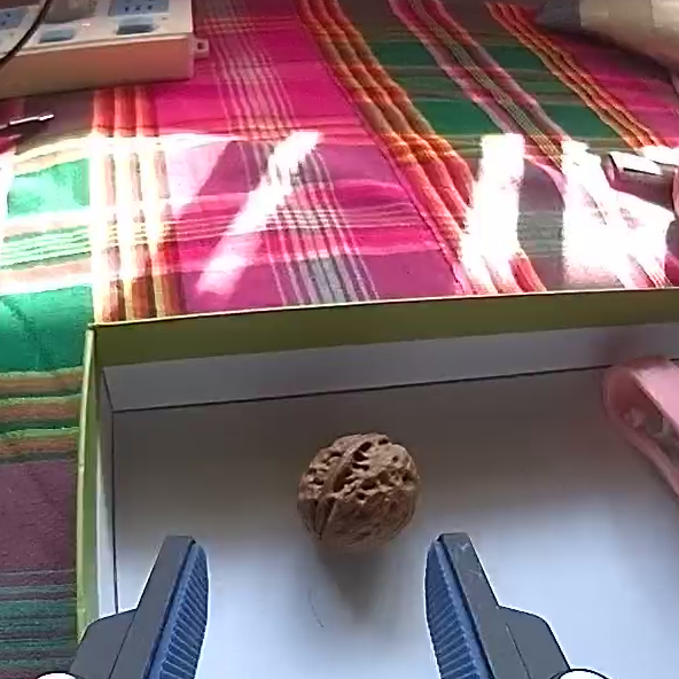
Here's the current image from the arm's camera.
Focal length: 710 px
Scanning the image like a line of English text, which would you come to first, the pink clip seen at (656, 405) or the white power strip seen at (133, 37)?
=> The white power strip.
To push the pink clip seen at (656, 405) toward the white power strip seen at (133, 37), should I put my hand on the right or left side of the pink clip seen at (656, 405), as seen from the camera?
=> Right.
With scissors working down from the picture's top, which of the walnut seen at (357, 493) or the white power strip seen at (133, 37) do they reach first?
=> The white power strip.
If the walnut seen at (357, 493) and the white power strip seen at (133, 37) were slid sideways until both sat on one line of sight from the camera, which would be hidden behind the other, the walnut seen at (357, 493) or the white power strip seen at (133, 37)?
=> The white power strip.
